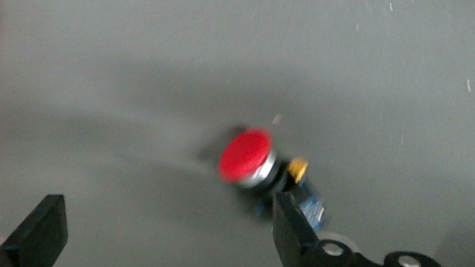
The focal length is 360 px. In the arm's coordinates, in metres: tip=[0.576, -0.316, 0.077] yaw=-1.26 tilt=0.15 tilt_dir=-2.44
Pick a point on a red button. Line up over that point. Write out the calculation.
Red button: pixel (247, 156)
Where the gripper would land: (171, 147)
Offset right in the image ≈ 0.046 m
Offset up in the image ≈ 0.004 m
Image right, in the arm's axes = (cos(yaw), sin(yaw)) = (cos(-1.26), sin(-1.26)) = (0.306, -0.952)
Image up, in the arm's axes = (-sin(yaw), cos(yaw)) = (0.952, 0.306)
Move = offset right × image right + offset up × image up = 0.046 × (0.306, -0.952) + 0.004 × (0.952, 0.306) = (0.018, -0.043) m
Goal = tip + move = (0.576, -0.316) + (0.018, -0.043) = (0.594, -0.359) m
Distance to move = √(0.018² + (-0.043)²) = 0.047 m
Already lined up (within 0.02 m)? 0.047 ≥ 0.02, so no
